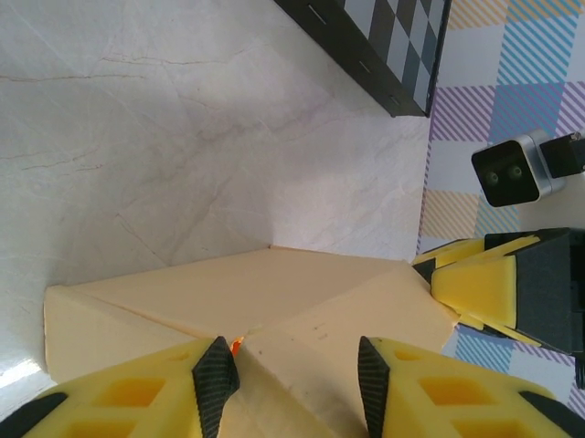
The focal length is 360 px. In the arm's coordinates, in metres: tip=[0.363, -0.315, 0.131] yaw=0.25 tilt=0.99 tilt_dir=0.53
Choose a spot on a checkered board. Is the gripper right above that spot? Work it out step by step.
Checkered board: pixel (400, 29)
Where the gripper would land: (266, 346)
Error right in the picture ≈ 0.256 m
Error up in the picture ≈ 0.145 m
Picture right, in the arm's axes = (cos(yaw), sin(yaw)) = (cos(0.25), sin(0.25)) = (0.969, 0.247)
Picture up, in the arm's axes = (-sin(yaw), cos(yaw)) = (-0.247, 0.969)
Move = error right × picture right + error up × picture up = 0.256 × (0.969, 0.247) + 0.145 × (-0.247, 0.969) = (0.212, 0.204) m
Target = tip + move = (0.363, -0.315) + (0.212, 0.204) = (0.575, -0.111) m
Distance to move = √(0.212² + 0.204²) = 0.294 m
Lined up (within 0.02 m)? 0.294 ≥ 0.02, so no
